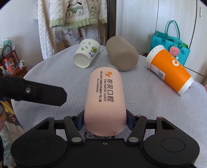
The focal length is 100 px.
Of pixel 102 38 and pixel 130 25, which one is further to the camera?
pixel 102 38

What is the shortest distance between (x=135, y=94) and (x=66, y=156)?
0.610 ft

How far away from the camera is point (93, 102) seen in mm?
111

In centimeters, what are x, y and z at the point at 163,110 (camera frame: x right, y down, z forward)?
(12.2, 4.3, 17.1)

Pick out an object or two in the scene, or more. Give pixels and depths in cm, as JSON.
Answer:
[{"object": "pink cup", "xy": [105, 100], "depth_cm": 10.9}]

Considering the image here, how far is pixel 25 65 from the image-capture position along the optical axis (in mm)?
702

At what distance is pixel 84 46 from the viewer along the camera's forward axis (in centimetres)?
25.1

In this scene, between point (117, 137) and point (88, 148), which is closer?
point (88, 148)

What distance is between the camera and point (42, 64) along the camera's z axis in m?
0.265

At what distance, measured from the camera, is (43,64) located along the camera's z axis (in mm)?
267

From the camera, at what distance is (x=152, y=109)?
0.573 feet

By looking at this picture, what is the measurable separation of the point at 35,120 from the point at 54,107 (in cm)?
5.0

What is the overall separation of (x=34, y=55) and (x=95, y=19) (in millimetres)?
1029

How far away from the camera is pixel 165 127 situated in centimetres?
7.1

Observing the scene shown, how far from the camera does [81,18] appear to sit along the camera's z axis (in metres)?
0.499

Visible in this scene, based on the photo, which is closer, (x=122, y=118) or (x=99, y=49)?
(x=122, y=118)

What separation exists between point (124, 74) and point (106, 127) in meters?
0.177

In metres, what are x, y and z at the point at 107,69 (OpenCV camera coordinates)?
(0.006, -0.032, 0.148)
